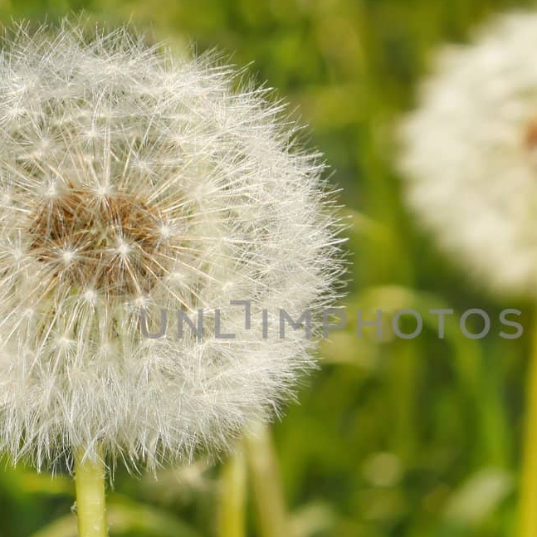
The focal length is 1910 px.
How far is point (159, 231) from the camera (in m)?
0.177
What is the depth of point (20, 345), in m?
0.174
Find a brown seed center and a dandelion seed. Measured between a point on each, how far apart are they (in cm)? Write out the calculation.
Brown seed center: pixel (102, 241), depth ~ 17.5 cm
Dandelion seed: pixel (89, 246), depth ~ 17.5 cm
Offset across the image ~ 0.1 cm
Depth offset = 17.5 - 17.5 = 0.0 cm
Straight-line distance = sqrt(offset across the image**2 + depth offset**2) = sqrt(0.1**2 + 0.0**2) = 0.1 cm
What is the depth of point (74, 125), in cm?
18.1
